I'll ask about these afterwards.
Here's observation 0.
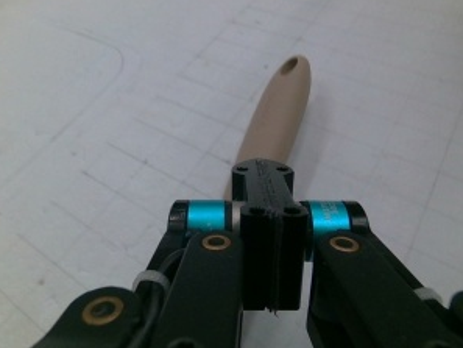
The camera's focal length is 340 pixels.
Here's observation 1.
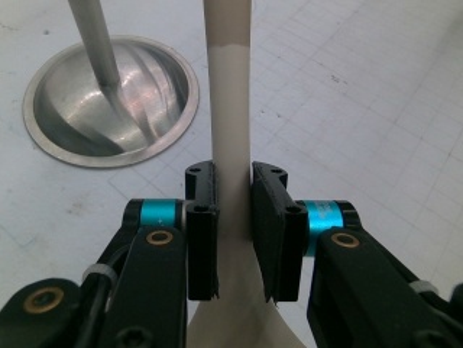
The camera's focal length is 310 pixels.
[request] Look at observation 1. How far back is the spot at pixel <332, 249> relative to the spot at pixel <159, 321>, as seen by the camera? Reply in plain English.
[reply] Looks like 2.2 cm.
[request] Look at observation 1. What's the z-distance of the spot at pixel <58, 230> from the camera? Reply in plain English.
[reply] Roughly 20.1 cm from the viewpoint.
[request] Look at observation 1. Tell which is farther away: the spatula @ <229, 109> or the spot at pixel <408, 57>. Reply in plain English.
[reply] The spot at pixel <408, 57> is deeper.
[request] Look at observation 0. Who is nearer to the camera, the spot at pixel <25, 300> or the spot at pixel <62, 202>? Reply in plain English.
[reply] The spot at pixel <25, 300> sits closer.
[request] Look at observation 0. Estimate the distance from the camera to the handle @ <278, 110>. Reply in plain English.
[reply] Roughly 14.0 cm from the viewpoint.
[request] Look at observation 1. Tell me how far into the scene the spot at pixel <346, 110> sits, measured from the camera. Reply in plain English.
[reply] Depth: 28.1 cm.
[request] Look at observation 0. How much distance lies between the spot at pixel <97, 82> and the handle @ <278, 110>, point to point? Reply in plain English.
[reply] Just about 12.1 cm.
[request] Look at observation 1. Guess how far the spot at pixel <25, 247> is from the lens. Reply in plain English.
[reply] The camera is 19.2 cm from the spot at pixel <25, 247>.
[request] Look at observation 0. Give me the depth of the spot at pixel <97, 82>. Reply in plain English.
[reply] Close to 20.1 cm.
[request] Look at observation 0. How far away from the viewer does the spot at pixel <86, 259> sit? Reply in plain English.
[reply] About 13.7 cm from the camera.
